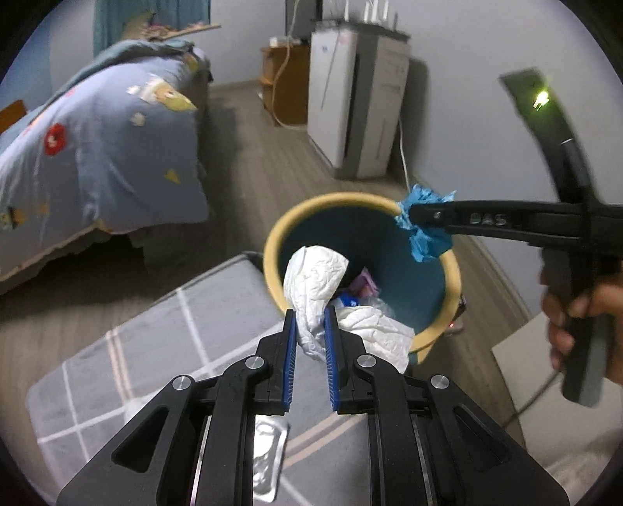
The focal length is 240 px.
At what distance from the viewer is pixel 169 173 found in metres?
0.38

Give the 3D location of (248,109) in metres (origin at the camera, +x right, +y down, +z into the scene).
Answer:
(-0.473, -1.107, 1.507)

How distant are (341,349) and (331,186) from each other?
0.82 m

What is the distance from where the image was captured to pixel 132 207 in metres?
0.37

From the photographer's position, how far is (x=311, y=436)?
0.613ft

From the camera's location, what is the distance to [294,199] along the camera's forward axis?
2.580 ft

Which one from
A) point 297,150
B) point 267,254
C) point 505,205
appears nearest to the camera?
point 505,205

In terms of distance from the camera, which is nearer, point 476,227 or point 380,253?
point 476,227

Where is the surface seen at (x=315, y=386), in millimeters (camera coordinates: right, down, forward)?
(3, 132, 221)

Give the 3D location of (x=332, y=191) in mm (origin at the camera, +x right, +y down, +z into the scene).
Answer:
(74, -231, 826)

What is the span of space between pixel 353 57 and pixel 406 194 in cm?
53.9

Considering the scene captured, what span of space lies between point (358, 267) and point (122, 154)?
0.52 m

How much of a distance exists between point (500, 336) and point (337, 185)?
2.432ft

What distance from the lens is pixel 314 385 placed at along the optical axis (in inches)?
8.71

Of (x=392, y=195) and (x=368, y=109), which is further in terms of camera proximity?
(x=392, y=195)

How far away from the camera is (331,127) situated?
78.0cm

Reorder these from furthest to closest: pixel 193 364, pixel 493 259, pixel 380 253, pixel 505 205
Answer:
pixel 493 259 → pixel 380 253 → pixel 193 364 → pixel 505 205

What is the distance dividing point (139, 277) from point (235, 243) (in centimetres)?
30.5

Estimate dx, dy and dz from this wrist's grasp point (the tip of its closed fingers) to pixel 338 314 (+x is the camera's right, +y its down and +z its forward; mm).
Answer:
(15, -3, 0)

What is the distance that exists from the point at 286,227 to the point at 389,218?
0.17 metres

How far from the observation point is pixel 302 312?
12.6 centimetres

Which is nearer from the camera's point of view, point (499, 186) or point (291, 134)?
point (499, 186)

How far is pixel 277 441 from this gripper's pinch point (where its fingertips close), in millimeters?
153

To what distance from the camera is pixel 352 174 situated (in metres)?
0.87

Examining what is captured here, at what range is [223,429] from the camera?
1.83 inches

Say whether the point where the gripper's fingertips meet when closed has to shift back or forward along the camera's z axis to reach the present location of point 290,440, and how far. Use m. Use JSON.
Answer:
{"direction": "forward", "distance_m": 0.053}

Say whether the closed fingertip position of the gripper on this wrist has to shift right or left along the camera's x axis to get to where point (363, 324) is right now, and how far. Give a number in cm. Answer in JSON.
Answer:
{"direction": "right", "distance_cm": 3.0}
